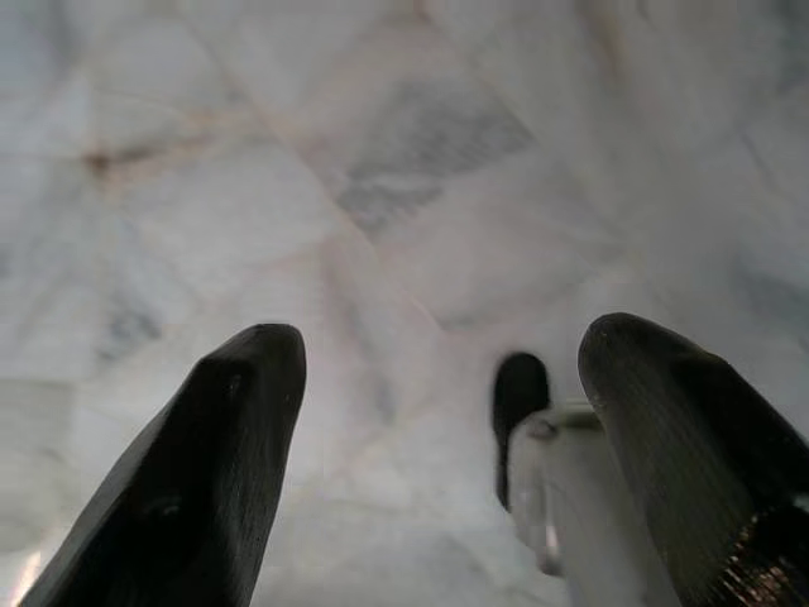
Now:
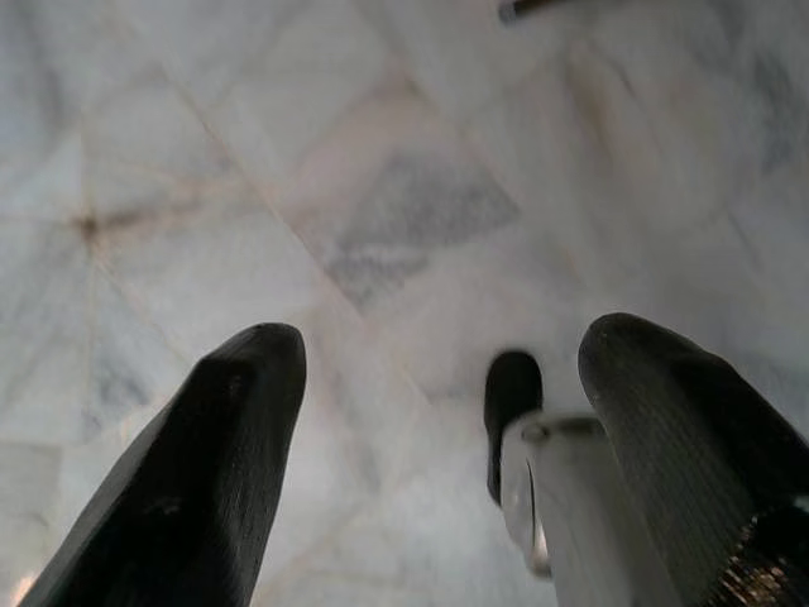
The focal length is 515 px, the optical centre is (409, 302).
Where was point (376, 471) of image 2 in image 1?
[389, 400]
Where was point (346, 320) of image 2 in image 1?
[359, 250]
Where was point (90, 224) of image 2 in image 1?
[100, 160]
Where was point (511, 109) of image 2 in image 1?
[523, 35]
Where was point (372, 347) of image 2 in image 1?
[384, 276]
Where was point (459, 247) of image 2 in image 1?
[471, 175]
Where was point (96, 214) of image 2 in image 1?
[107, 149]
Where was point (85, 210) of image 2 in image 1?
[95, 146]
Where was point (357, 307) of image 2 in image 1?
[369, 237]
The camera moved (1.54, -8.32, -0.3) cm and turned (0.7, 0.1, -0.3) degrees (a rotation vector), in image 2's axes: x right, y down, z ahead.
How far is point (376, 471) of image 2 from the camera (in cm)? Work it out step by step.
Match in image 1: (389, 400)
Lens distortion: small
With the camera's turn undone = (389, 400) rotated by (-0.7, -0.1, 0.3) degrees = (388, 406)
Shift in y = 406 − 471 = -65 px
Pixels from centre = 406 − 302 = 104 px
Depth = (focal length × move down − pixels from centre × move ahead) ÷ shift = (515 × (-8.32) − 104 × (-0.3)) ÷ (-65) = (-4284.8 − (-31.2)) ÷ (-65) = -4253.6 ÷ (-65) = 65.4 cm
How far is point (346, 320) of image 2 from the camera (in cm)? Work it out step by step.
Match in image 1: (359, 250)
Lens distortion: small
With the camera's turn undone = (359, 250) rotated by (-0.7, -0.1, 0.3) degrees = (358, 256)
Shift in y = 256 − 320 = -64 px
Pixels from centre = 256 − 302 = -46 px
Depth = (focal length × move down − pixels from centre × move ahead) ÷ shift = (515 × (-8.32) − (-46) × (-0.3)) ÷ (-64) = (-4284.8 − 13.8) ÷ (-64) = -4298.6 ÷ (-64) = 67.2 cm
